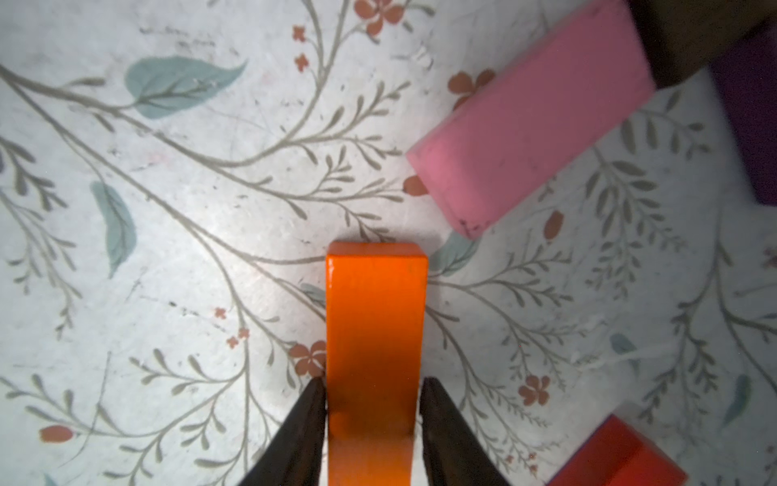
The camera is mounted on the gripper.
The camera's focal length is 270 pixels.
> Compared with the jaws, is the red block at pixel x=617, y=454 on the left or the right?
right
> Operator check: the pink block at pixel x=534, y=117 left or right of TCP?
right
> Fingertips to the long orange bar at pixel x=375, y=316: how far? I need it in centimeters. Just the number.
3.4
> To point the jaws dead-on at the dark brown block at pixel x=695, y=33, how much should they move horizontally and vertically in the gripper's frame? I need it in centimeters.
right: 8.2, up: 10.0
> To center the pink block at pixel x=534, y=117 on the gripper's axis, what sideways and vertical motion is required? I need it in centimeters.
right: 4.0, up: 8.2
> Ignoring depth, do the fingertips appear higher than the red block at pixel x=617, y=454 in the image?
yes
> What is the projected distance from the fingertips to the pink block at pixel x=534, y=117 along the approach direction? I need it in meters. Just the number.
0.013
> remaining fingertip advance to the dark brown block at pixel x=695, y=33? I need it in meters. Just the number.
0.023
